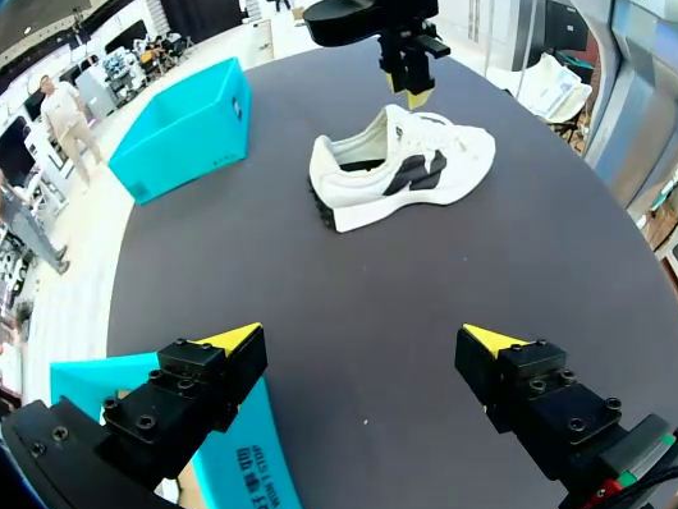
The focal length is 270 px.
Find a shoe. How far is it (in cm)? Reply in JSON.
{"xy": [398, 163], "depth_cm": 31.0}
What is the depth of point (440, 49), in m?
0.180
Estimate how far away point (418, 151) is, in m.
0.319
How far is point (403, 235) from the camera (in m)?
0.354
